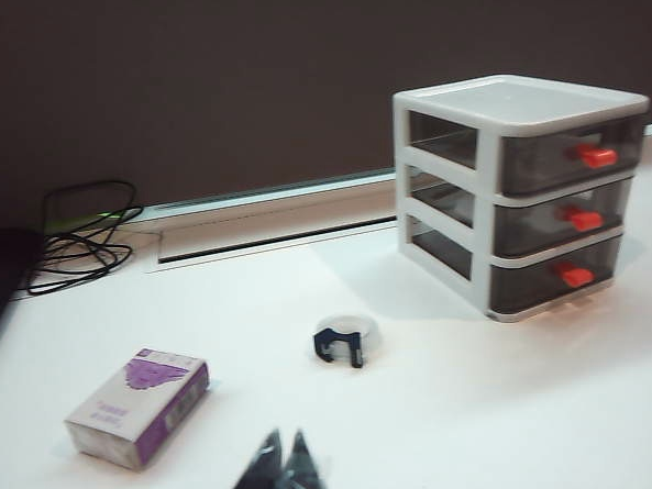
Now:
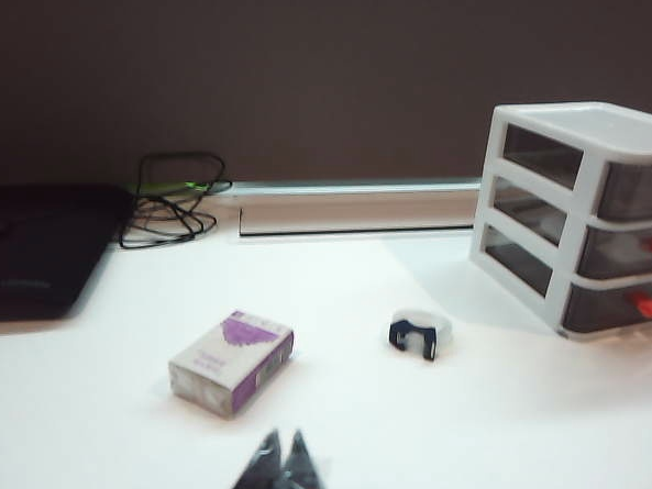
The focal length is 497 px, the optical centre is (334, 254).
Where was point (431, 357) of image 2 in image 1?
[358, 364]
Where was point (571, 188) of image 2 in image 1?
[473, 168]
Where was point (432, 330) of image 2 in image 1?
[357, 335]
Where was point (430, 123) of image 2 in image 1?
[346, 118]
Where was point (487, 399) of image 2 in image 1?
[418, 400]
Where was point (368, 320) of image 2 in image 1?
[294, 333]
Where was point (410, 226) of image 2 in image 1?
[338, 226]
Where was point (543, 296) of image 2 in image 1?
[469, 280]
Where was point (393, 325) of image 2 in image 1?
[316, 336]
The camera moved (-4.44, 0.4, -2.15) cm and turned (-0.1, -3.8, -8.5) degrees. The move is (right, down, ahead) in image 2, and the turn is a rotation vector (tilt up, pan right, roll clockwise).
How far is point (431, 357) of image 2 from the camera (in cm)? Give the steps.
In image 1: (358, 364)
Lens distortion: small
Corrected for the turn = (358, 364) rotated by (0.1, 3.8, 8.5) degrees = (374, 368)
Parallax in x = 374 - 431 = -57 px
Pixels from centre = 374 - 334 = 40 px
Depth = (focal length · move right - pixels from centre · move ahead) / parallax = (497 · (-4.44) - 40 · (-2.15)) / (-57) = (-2206.68 - (-86)) / (-57) = -2120.68 / (-57) = 37.2 cm
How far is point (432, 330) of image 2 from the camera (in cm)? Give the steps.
In image 1: (357, 335)
Lens distortion: small
Corrected for the turn = (357, 335) rotated by (0.1, 3.8, 8.5) degrees = (378, 339)
Parallax in x = 378 - 432 = -54 px
Pixels from centre = 378 - 334 = 44 px
Depth = (focal length · move right - pixels from centre · move ahead) / parallax = (497 · (-4.44) - 44 · (-2.15)) / (-54) = (-2206.68 - (-94.6)) / (-54) = -2112.08 / (-54) = 39.1 cm
